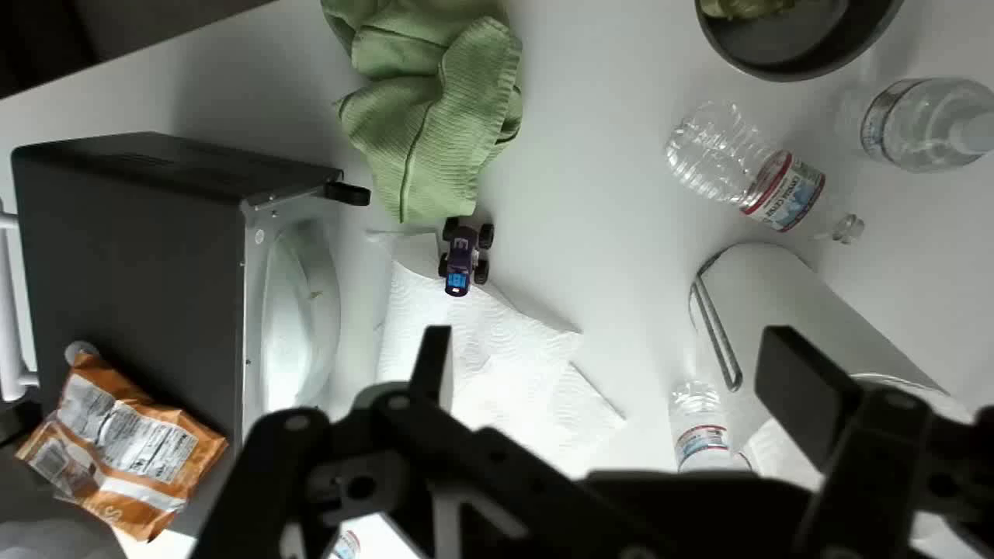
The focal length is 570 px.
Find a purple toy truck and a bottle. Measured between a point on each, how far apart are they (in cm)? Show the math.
Purple toy truck: at (460, 262), depth: about 59.1 cm
Bottle: at (743, 173), depth: about 55.1 cm
Gap across the image: about 28.9 cm
Depth gap = 59.1 - 55.1 = 4.0 cm
Total distance = sqrt(gap across the image^2 + depth gap^2) = sqrt(28.9^2 + 4.0^2) = 29.2 cm
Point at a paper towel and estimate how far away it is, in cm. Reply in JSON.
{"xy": [526, 394], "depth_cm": 66.9}
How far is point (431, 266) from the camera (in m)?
0.613
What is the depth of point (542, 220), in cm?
60.4
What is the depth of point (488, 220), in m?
0.615
